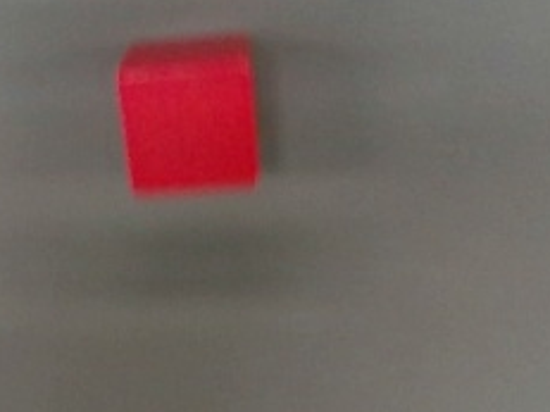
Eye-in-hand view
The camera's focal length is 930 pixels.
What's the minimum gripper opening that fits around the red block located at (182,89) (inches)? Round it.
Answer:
around 2 inches
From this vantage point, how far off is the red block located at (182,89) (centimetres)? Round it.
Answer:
around 34 centimetres
